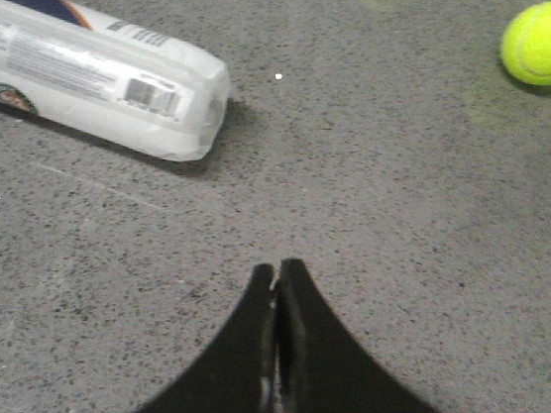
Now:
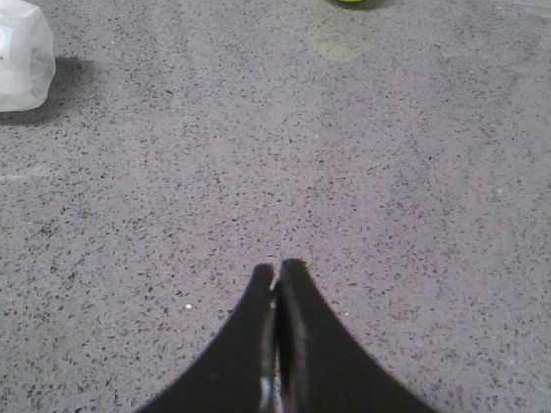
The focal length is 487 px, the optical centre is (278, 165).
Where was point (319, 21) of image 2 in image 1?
[488, 98]
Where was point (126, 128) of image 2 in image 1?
[279, 190]
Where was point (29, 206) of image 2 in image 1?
[184, 259]
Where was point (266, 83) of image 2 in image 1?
[420, 168]
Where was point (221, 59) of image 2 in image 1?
[380, 126]
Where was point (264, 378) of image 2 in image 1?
on the gripper
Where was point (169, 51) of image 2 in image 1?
[331, 101]
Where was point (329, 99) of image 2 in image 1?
[482, 207]
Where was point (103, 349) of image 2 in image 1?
out of view
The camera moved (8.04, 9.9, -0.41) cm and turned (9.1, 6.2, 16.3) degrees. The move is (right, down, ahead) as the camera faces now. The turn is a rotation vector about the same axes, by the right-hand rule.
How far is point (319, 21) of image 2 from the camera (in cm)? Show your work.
In image 1: (488, 98)
Lens distortion: small
Without the rotation = (488, 98) rotated by (-9.1, -6.2, -16.3) degrees = (411, 130)
Disparity in y = 130 - 21 = 109 px
Pixels from centre = 130 - 165 = -35 px
Depth = (focal length * move down - pixels from centre * move ahead) / disparity = (487 * 9.9 - (-35) * (-0.41)) / 109 = (4821.3 - 14.35) / 109 = 4806.95 / 109 = 44.1 cm
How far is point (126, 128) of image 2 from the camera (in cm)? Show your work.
In image 1: (279, 190)
Lens distortion: small
Without the rotation = (279, 190) rotated by (-9.1, -6.2, -16.3) degrees = (245, 274)
Disparity in y = 274 - 128 = 146 px
Pixels from centre = 274 - 165 = 109 px
Depth = (focal length * move down - pixels from centre * move ahead) / disparity = (487 * 9.9 - 109 * (-0.41)) / 146 = (4821.3 - (-44.69)) / 146 = 4865.99 / 146 = 33.3 cm
